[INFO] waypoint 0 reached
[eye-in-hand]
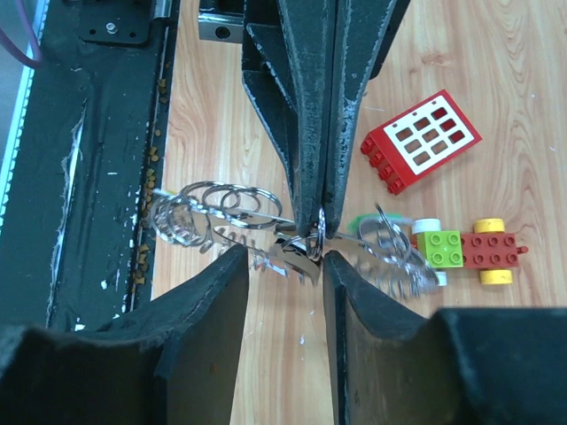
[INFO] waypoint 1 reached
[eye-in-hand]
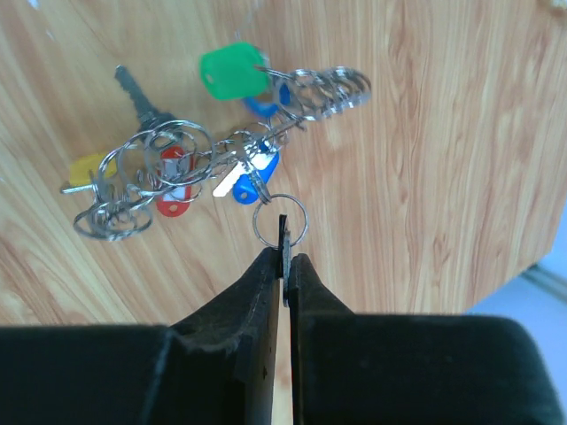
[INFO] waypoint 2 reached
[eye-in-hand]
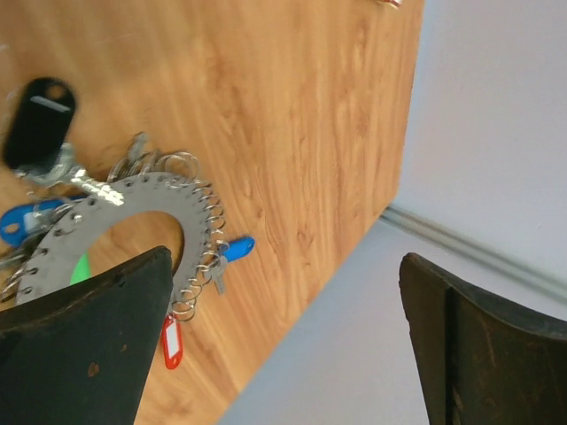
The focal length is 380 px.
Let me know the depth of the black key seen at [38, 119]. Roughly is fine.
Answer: It's 18 cm away.
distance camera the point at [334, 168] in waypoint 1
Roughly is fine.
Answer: Around 31 cm.
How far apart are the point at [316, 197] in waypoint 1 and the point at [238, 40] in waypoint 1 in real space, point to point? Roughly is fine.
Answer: I'd say 14 cm.
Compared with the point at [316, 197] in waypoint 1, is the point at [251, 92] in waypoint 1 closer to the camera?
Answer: Yes
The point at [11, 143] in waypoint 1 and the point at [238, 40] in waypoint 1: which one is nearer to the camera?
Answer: The point at [11, 143] in waypoint 1 is closest.
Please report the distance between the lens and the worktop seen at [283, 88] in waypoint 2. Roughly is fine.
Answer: 32 cm.
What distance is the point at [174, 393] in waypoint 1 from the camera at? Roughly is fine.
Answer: It's 4 cm away.
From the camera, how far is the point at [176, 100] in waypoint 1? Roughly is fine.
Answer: Its depth is about 23 cm.
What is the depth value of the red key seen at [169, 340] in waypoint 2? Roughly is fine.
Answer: About 32 cm.
